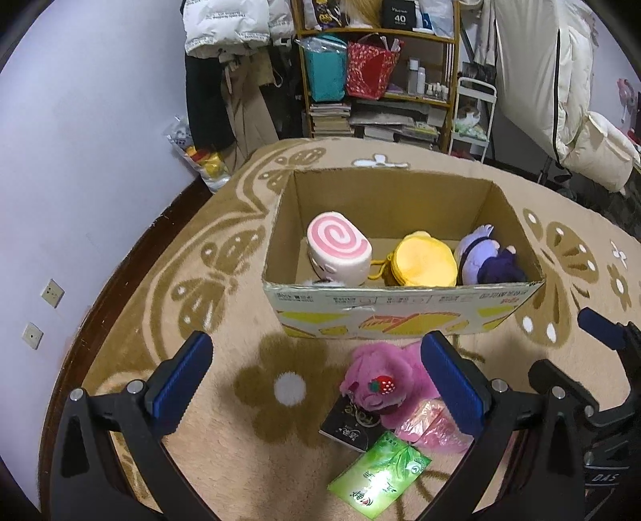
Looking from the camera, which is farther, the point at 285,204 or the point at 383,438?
the point at 285,204

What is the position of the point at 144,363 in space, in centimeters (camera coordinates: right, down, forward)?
(-22.6, 13.3, 24.4)

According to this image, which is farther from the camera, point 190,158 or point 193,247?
point 190,158

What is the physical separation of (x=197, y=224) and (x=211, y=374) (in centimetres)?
28.0

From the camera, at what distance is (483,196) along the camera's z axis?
9.64 inches

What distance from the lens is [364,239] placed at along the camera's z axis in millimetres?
253

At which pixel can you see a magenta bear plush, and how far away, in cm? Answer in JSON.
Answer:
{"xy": [381, 380], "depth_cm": 15.5}

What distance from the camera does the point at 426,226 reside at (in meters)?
0.30

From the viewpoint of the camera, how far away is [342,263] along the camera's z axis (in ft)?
0.79

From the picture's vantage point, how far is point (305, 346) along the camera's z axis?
0.25 meters

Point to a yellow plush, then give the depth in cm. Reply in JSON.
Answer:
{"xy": [425, 266], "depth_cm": 24.5}

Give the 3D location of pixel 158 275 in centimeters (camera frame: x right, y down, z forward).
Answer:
(-24.8, 2.2, 33.1)

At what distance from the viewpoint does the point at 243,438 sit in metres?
0.18

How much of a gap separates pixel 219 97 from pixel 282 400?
1096 mm

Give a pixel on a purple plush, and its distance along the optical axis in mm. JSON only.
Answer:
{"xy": [488, 261], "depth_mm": 209}

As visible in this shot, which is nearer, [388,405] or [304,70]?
[388,405]

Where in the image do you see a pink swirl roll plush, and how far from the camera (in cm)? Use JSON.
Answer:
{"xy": [339, 250], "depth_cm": 24.6}

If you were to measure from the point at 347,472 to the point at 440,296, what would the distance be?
162 millimetres

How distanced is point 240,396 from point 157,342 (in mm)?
147

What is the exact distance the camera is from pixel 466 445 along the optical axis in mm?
145

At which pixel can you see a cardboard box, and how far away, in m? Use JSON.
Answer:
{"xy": [400, 317], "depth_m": 0.195}

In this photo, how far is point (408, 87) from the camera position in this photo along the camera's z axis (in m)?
0.88

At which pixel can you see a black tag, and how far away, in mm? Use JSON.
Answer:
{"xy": [349, 421], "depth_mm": 176}
